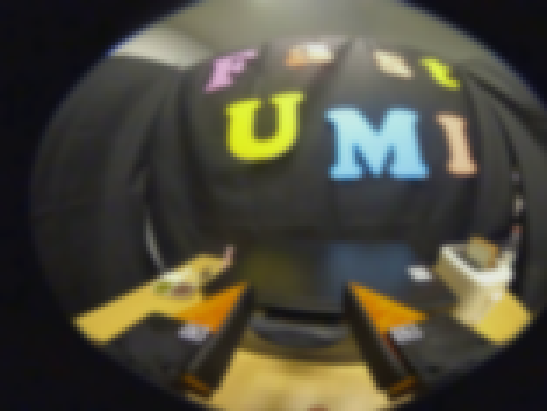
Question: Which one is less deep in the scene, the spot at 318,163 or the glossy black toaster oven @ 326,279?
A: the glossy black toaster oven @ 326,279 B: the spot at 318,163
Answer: A: the glossy black toaster oven @ 326,279

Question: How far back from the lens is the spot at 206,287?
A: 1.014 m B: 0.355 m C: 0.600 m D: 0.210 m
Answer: D: 0.210 m

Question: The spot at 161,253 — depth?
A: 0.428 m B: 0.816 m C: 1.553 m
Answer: B: 0.816 m

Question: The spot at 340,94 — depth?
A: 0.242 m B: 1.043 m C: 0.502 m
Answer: C: 0.502 m

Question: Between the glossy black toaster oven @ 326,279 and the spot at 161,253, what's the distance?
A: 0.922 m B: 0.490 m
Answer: A: 0.922 m

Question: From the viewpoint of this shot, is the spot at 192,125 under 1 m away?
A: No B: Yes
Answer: B: Yes

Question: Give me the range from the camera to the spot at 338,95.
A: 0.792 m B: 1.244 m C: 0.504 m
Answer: C: 0.504 m

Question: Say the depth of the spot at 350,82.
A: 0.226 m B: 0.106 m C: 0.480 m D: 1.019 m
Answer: C: 0.480 m

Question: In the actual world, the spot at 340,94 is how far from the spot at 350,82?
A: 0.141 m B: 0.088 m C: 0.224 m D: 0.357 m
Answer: B: 0.088 m

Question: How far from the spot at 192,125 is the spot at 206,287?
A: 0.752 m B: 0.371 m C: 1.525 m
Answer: A: 0.752 m

